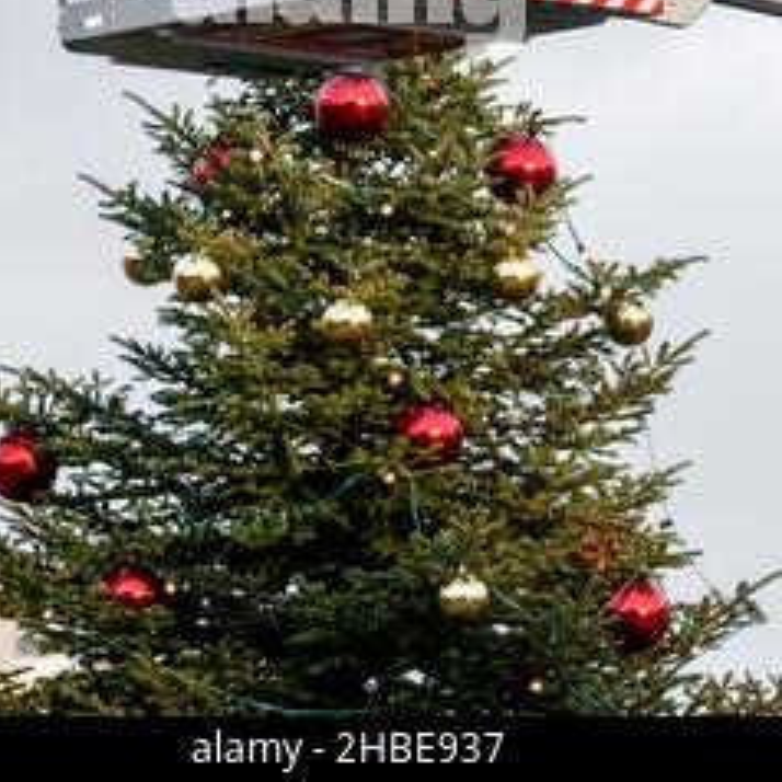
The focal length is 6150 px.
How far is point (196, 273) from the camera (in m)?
25.297
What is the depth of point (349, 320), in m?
24.859
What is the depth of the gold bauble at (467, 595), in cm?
2531.2
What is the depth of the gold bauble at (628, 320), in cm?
2645.3
